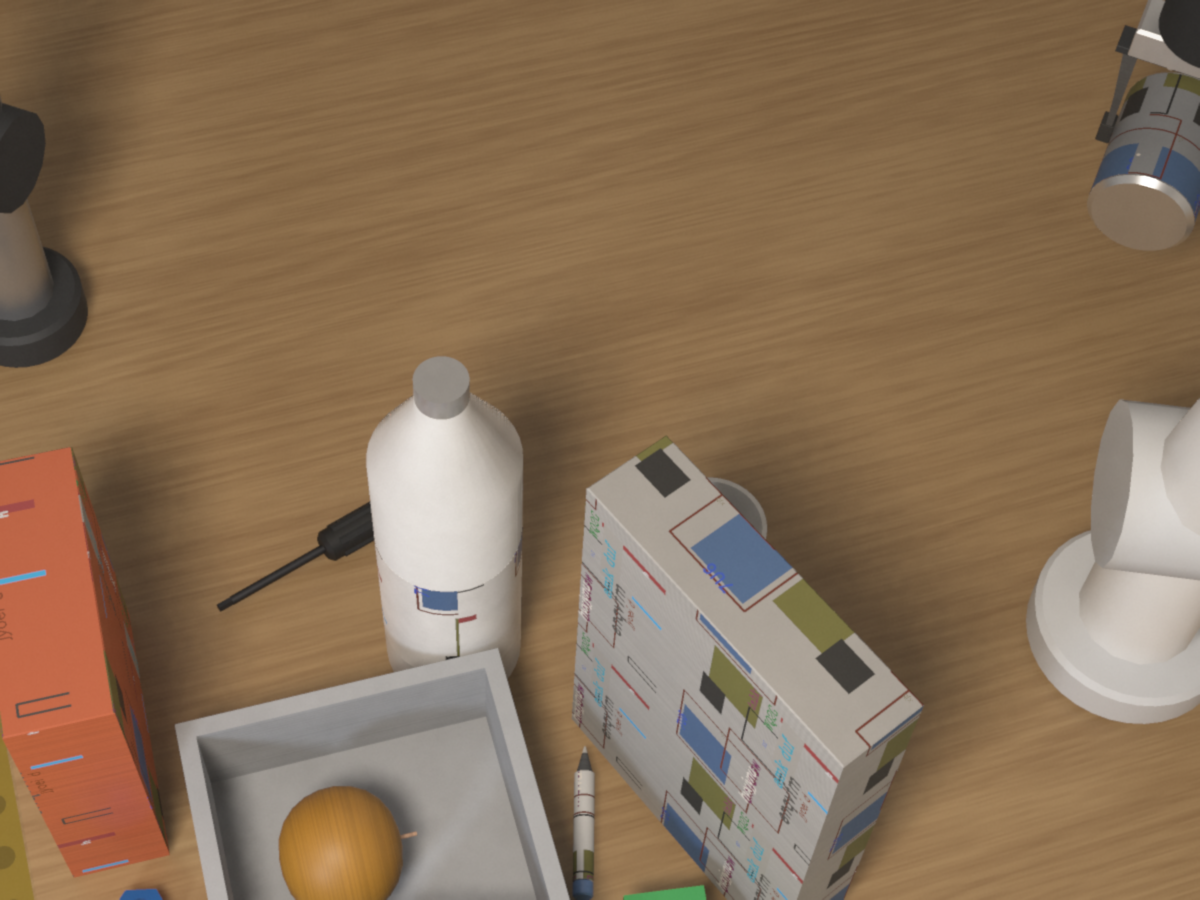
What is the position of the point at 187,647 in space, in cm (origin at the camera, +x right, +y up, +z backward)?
(-27.0, -12.9, -133.6)

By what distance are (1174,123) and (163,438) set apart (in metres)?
0.732

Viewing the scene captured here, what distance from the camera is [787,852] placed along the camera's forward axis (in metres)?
1.124

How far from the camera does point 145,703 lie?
131.4 centimetres

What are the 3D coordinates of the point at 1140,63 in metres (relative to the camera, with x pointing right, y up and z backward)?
(0.435, 0.311, -1.642)

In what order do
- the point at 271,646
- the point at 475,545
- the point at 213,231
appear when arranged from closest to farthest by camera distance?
the point at 475,545 < the point at 271,646 < the point at 213,231

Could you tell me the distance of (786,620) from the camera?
103.5 cm

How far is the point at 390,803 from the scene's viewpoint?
1281 mm

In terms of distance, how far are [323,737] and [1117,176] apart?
65.0 centimetres

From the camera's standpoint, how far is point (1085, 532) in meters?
1.372

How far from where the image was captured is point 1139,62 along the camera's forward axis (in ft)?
5.390

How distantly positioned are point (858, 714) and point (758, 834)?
6.55 inches

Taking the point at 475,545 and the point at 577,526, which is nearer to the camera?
the point at 475,545

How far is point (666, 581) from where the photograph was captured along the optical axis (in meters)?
1.052

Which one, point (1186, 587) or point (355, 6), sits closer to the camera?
point (1186, 587)

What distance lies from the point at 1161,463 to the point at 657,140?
0.557 m

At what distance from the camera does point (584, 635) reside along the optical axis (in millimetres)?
1207
